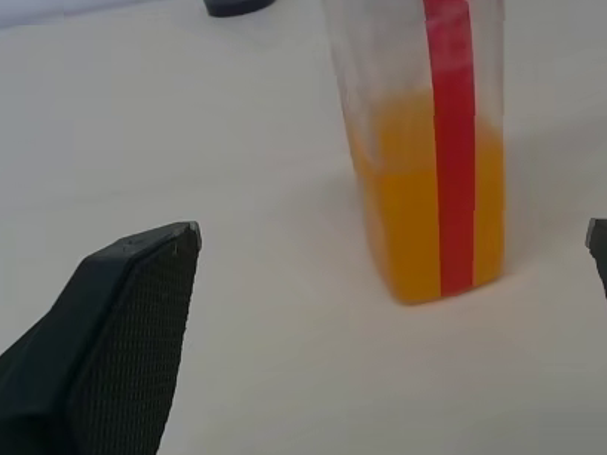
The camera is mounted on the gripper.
orange drink position in the image: column 399, row 202
distance camera to the surface at column 215, row 21: 21.9 in.
the surface at column 129, row 354 depth value: 2.9 in.
